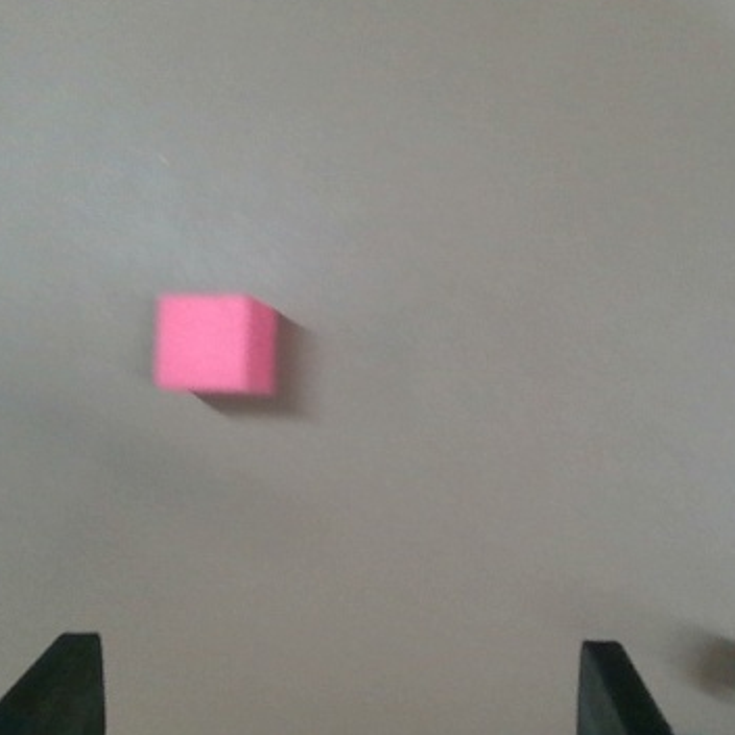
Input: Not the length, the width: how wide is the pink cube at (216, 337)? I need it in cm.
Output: 7.4 cm
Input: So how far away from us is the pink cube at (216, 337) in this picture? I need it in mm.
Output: 503 mm
